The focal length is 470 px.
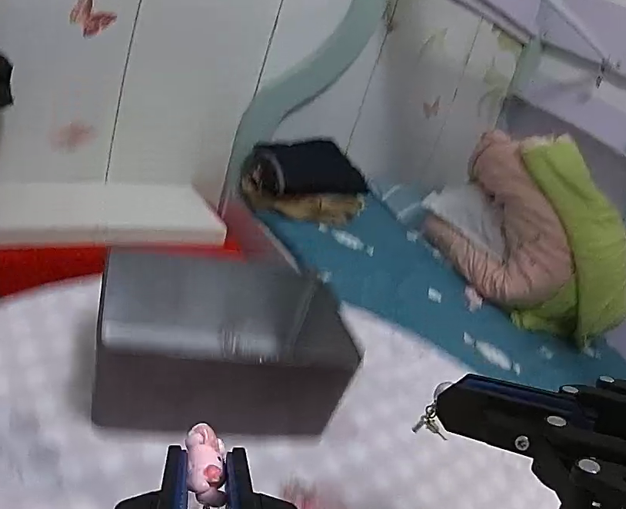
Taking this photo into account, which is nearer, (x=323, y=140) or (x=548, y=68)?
(x=323, y=140)

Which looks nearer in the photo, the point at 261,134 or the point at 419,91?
the point at 261,134

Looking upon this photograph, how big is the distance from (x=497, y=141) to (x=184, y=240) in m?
1.03

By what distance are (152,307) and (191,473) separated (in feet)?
0.45

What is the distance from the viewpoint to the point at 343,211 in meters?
1.40

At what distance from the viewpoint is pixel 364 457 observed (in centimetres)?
28.1

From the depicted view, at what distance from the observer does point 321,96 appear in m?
1.49

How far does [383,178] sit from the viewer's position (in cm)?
179.5

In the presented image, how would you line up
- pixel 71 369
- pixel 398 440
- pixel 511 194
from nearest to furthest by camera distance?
pixel 71 369 < pixel 398 440 < pixel 511 194

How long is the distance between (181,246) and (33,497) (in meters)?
1.02

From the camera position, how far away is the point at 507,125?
6.304 feet

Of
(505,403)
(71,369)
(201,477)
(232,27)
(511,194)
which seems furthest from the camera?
(511,194)

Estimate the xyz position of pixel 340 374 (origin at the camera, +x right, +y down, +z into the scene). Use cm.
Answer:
(1.6, 6.5, 25.2)

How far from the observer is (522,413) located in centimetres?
14.8

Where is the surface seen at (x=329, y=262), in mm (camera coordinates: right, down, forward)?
(41, 19, 1167)

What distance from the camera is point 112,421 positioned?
22.4cm

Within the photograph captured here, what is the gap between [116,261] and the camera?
26.0 centimetres

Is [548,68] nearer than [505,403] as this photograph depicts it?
No

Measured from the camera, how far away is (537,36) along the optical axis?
1.75 meters

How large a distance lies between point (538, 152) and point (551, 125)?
548mm

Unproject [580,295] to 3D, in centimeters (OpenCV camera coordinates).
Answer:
(78.7, 7.8, 121.8)

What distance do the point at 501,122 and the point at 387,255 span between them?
105.6cm

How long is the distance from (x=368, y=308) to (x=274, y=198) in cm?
44.6
